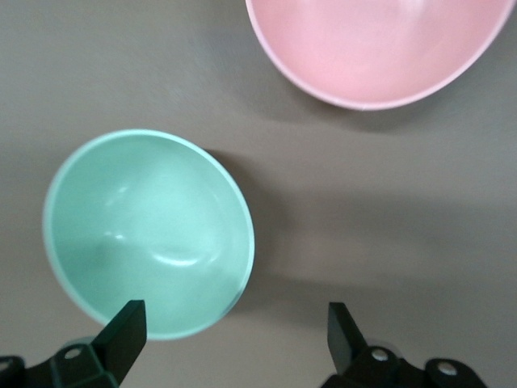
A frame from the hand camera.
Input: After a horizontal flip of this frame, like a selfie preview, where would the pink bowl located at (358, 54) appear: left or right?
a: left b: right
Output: a: left
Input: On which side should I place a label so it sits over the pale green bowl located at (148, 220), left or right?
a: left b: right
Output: a: left
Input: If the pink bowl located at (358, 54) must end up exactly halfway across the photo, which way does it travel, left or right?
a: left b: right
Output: a: left
